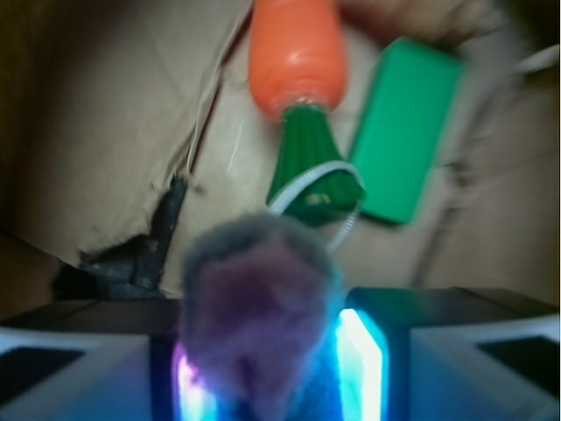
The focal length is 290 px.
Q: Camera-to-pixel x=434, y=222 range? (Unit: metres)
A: It's about 0.119 m away.
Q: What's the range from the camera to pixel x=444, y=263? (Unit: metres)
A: 0.118 m or so.
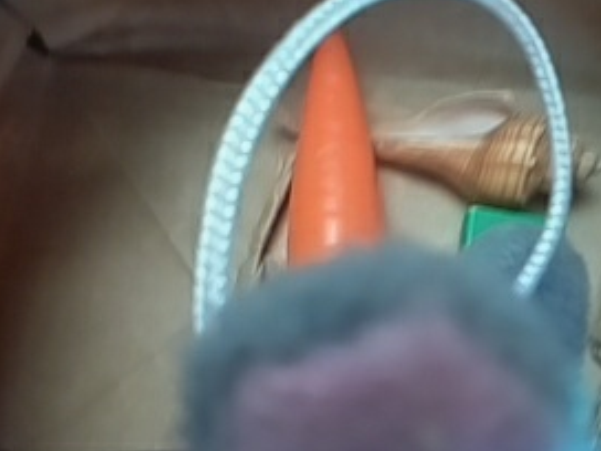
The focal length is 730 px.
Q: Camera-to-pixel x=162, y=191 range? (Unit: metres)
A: It's about 0.243 m away.
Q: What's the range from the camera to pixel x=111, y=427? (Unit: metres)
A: 0.225 m or so.
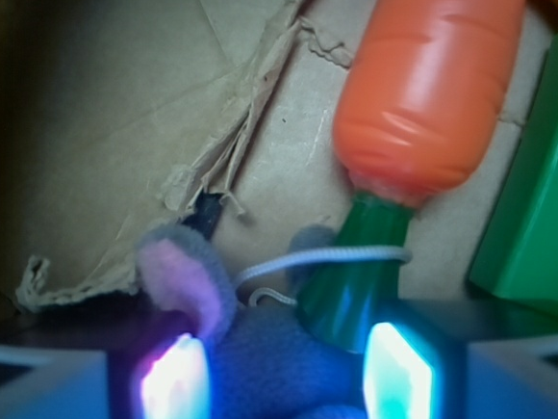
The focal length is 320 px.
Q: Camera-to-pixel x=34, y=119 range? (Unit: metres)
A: It's about 0.087 m away.
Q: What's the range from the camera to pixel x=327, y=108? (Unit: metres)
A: 0.078 m or so.
